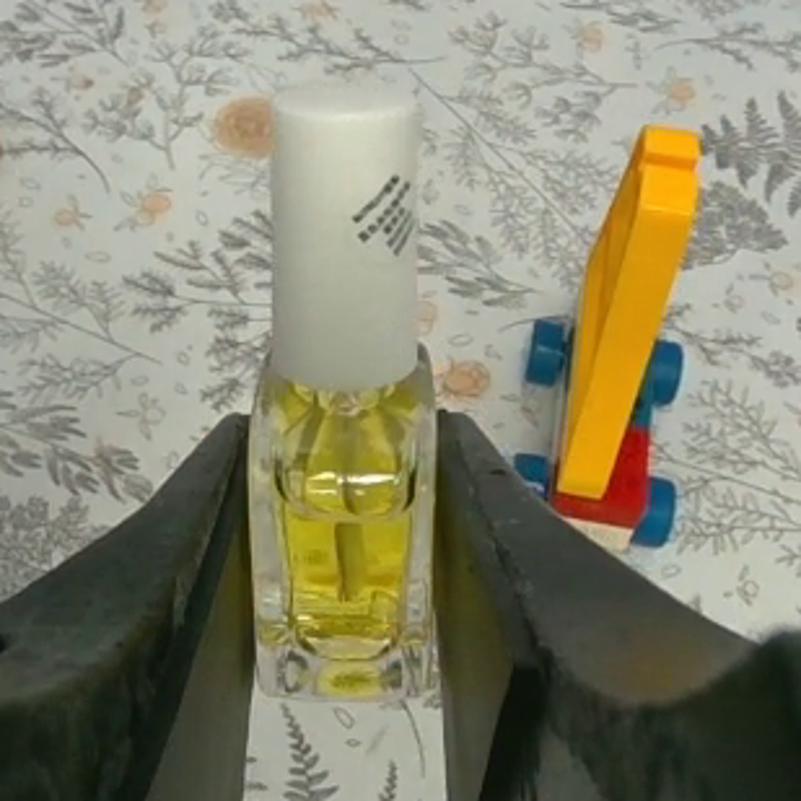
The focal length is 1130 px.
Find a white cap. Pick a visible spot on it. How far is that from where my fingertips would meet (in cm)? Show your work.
Where the fingertips would meet: at (344, 441), depth ≈ 14.9 cm
White cap: at (343, 123), depth ≈ 11.0 cm
Ahead = object depth - fingertip depth = 11.0 - 14.9 = -3.9 cm
Right of the fingertips ≈ 0.0 cm
Down from the fingertips ≈ -3.6 cm
Straight-line distance = sqrt(ahead^2 + right^2 + down^2) = sqrt((-3.9)^2 + 0.0^2 + (-3.6)^2) = 5.3 cm
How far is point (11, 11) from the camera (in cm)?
60.7
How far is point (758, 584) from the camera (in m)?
0.428
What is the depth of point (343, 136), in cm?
11.0
